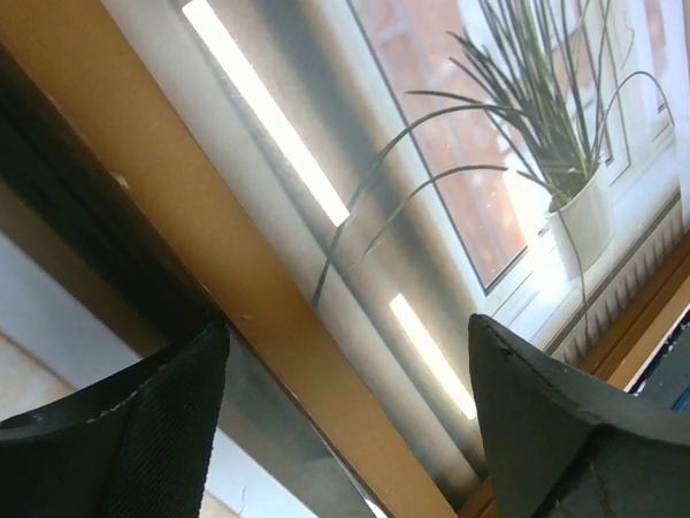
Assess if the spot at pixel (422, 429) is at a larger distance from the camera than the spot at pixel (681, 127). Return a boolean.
False
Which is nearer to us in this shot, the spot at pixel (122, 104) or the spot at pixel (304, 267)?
The spot at pixel (122, 104)
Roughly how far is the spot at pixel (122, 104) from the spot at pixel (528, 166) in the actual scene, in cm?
16.5 cm
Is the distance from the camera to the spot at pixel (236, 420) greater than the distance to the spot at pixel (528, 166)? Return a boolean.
False
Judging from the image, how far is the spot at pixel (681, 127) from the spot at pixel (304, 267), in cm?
24.4 cm
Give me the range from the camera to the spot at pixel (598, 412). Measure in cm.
8.3 cm
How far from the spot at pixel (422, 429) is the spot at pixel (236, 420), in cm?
9.1 cm
